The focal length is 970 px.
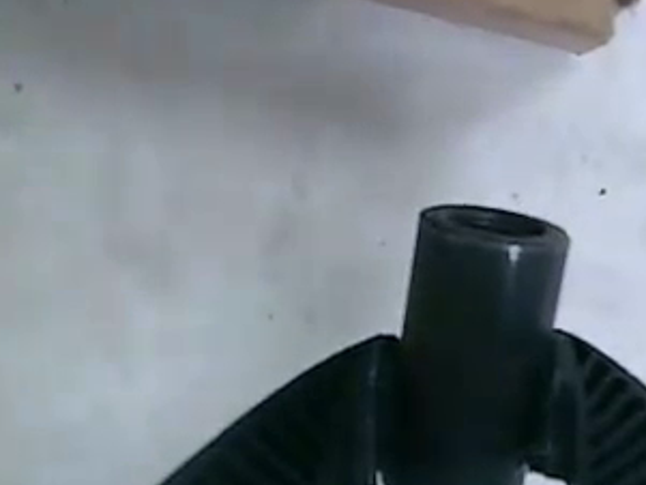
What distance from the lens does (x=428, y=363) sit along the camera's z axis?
0.118m

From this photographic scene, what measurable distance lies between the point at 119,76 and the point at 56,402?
0.179 feet

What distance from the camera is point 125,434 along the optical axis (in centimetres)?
16.8

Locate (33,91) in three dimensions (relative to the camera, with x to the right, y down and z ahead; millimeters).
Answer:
(-45, -24, 163)

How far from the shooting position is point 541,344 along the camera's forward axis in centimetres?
11.8

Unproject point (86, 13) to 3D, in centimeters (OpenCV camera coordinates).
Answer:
(-3.6, -3.6, 15.9)

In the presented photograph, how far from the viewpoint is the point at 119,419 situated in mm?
168

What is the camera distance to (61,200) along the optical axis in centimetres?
16.4

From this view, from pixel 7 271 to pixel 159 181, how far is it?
0.096 ft

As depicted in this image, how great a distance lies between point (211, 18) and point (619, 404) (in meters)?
0.087

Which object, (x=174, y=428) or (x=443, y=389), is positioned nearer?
(x=443, y=389)

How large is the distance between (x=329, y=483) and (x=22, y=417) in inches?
3.22

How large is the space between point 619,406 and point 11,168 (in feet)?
0.342

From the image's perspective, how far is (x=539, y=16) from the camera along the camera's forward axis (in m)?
0.107

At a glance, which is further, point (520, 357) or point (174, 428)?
point (174, 428)

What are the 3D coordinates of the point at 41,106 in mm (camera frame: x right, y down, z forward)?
(-44, -22, 163)

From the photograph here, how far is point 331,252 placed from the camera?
0.158 metres

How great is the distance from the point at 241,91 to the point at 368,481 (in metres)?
0.067

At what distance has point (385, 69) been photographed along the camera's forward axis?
0.498 ft

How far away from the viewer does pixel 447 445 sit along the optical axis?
11.9 cm

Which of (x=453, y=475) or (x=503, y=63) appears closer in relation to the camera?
(x=453, y=475)
